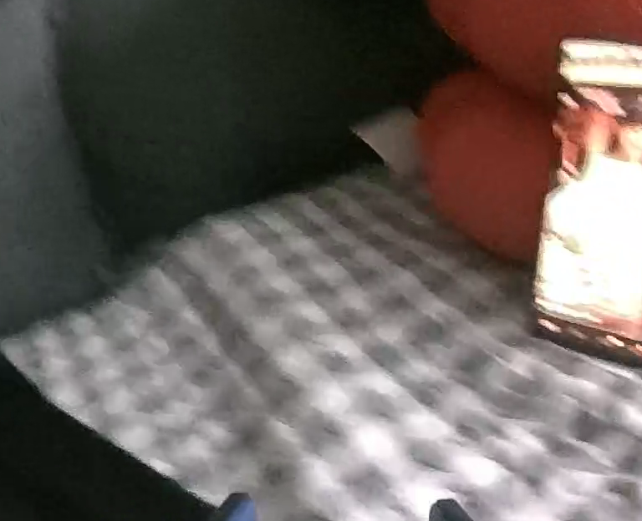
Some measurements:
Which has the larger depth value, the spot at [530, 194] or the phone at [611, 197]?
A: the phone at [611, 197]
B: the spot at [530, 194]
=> B
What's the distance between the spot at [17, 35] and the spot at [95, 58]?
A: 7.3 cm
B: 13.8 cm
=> A
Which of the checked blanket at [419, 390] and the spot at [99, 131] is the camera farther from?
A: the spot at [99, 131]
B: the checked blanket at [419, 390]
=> A
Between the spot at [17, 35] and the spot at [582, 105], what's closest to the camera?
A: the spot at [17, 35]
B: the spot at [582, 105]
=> B
